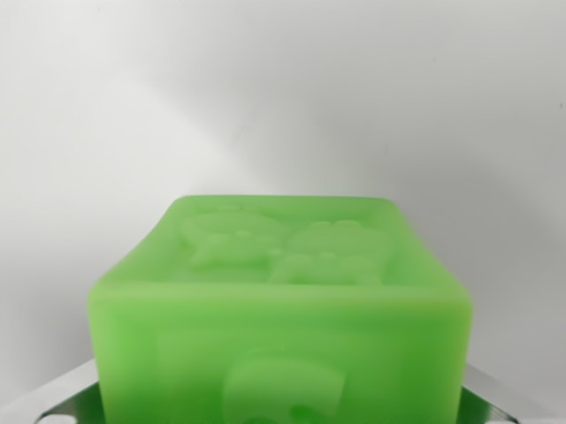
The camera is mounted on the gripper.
- the spot at pixel x=28, y=405 distance from lens (inches): 3.3
- nearest pick (the spot at pixel x=197, y=26, the spot at pixel x=179, y=334): spot at pixel x=179, y=334
- which farther the spot at pixel x=265, y=296 or the spot at pixel x=289, y=211: spot at pixel x=289, y=211
- the spot at pixel x=71, y=18 depth value (inches): 3.9
- the spot at pixel x=526, y=199 depth (from camera) (inches): 4.4
- line length the spot at pixel x=28, y=405 to the spot at pixel x=265, y=296 (inches): 2.0
